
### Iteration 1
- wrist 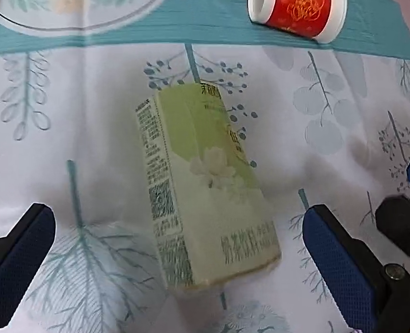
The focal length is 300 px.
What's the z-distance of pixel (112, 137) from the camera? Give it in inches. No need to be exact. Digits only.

7

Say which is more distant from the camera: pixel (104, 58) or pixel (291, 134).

pixel (291, 134)

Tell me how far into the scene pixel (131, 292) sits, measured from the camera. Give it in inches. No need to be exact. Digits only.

7


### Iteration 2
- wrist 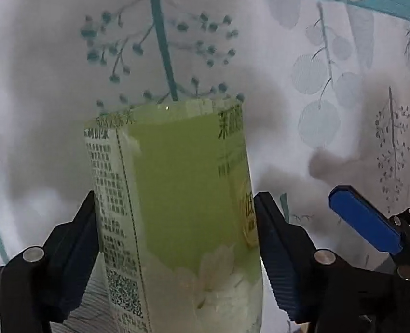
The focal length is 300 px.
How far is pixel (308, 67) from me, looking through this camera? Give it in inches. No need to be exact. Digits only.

7

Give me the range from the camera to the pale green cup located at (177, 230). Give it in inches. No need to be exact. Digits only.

3


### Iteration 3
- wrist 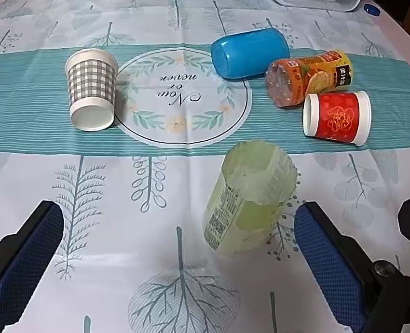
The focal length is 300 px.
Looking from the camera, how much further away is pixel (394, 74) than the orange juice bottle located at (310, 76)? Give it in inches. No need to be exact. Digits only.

5

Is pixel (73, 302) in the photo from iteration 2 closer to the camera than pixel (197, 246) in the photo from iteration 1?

Yep

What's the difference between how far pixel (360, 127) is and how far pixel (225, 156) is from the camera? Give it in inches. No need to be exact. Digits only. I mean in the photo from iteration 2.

5

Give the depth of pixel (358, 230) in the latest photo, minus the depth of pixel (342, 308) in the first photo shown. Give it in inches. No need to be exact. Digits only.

9

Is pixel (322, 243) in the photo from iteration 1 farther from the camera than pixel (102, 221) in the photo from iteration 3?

Nope

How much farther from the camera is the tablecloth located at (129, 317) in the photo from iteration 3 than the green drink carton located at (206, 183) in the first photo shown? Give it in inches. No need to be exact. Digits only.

4

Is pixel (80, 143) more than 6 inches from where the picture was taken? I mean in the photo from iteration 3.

Yep

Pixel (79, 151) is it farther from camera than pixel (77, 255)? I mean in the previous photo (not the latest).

Yep

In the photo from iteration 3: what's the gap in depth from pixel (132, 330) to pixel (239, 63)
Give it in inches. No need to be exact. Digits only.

6

